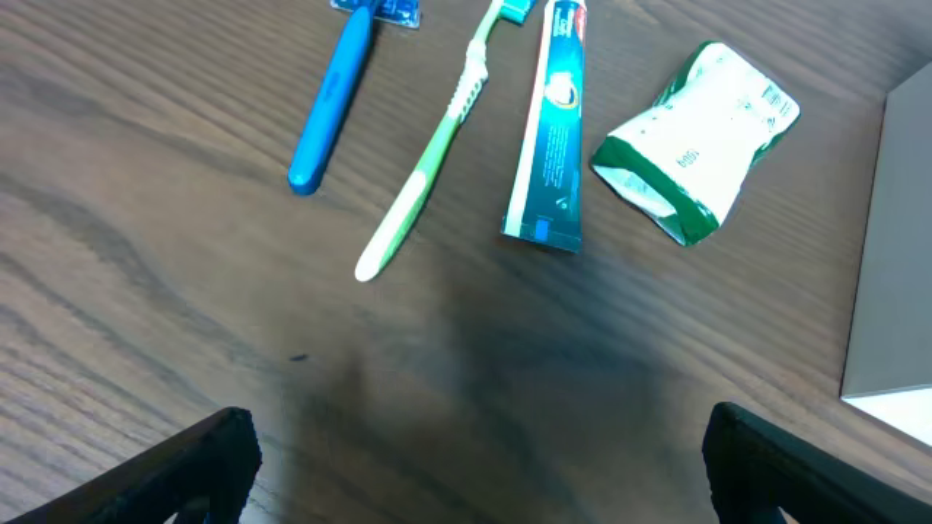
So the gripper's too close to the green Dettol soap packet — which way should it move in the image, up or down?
Down.
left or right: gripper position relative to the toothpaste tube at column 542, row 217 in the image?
Left.
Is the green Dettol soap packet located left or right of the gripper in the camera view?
Right.
